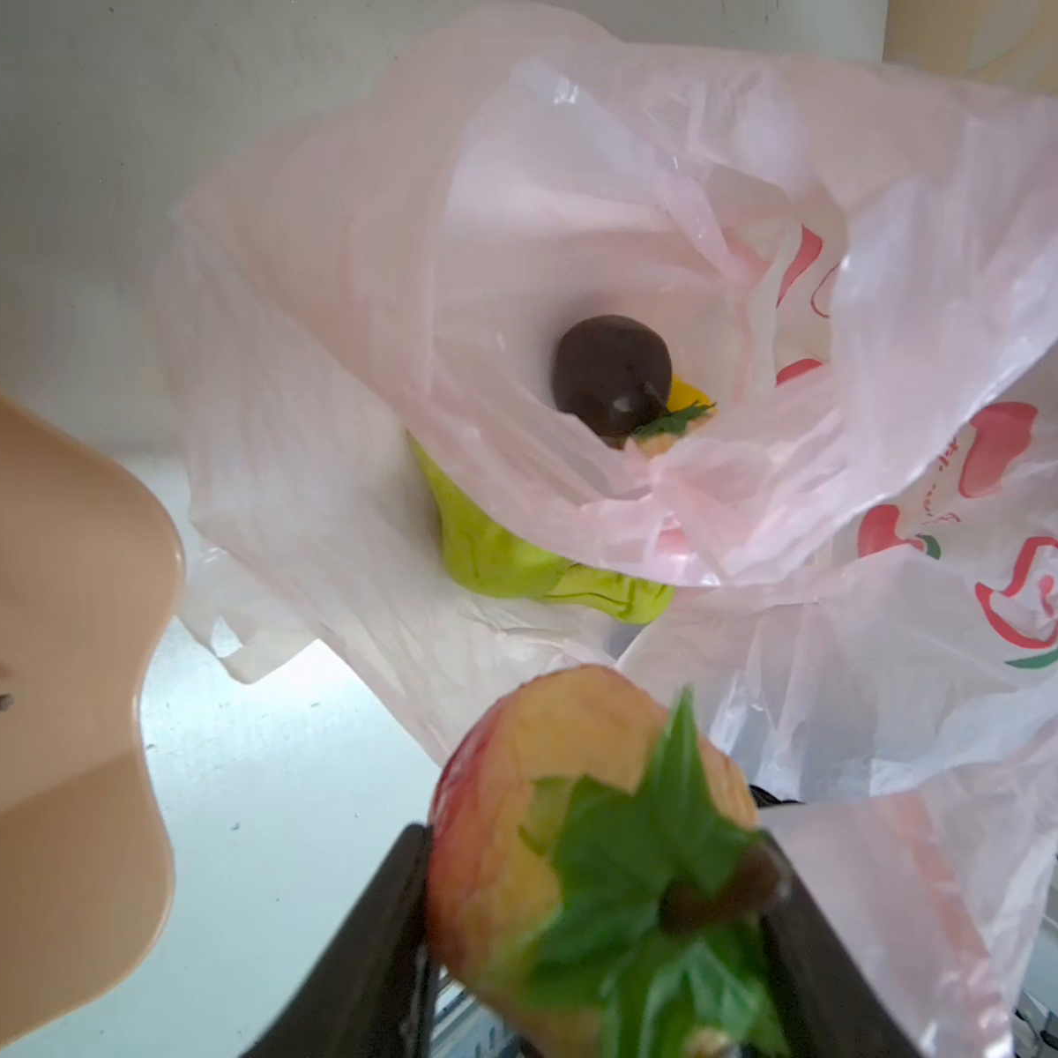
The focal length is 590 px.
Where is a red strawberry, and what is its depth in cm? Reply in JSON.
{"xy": [551, 826], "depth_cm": 6.8}
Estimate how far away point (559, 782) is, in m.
0.070
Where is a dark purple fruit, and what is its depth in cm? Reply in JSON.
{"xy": [608, 372], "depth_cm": 28.8}
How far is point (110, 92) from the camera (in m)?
0.168
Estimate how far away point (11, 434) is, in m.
0.129
